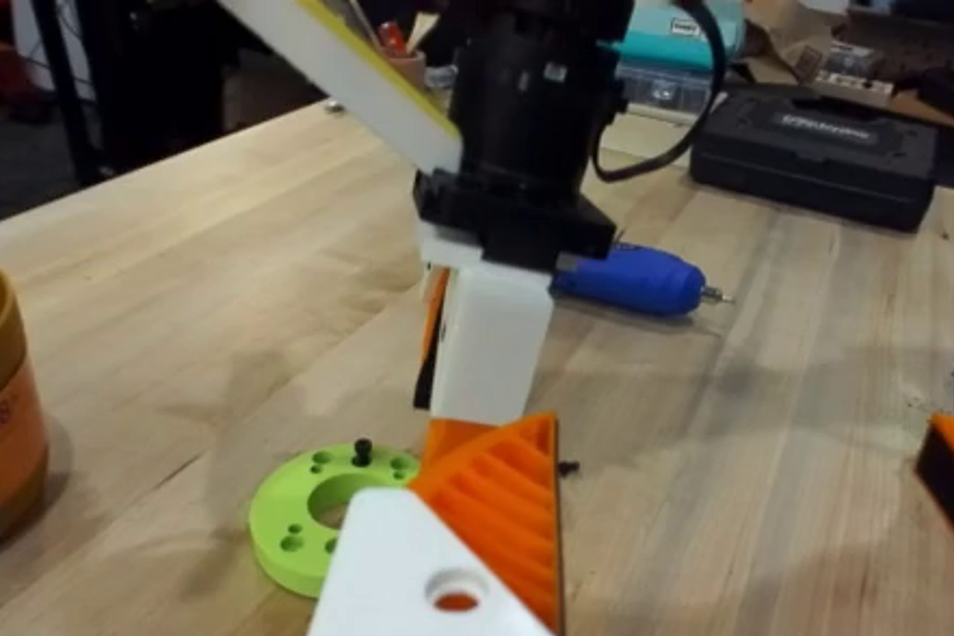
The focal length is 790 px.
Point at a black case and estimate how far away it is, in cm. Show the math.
Pixel: (810, 152)
Opposite edges: (707, 125), (932, 180)
Span in pixels = √((932 − 707)² + (180 − 125)²) = 232 px
Physical span ≈ 22.9 cm
Distance from the camera = focal length × physical span ÷ span in pixels = 790 × 22.9 ÷ 232 = 78.0 cm
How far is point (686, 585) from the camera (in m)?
0.379
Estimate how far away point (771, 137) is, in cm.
82.3
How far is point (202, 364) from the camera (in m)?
0.486
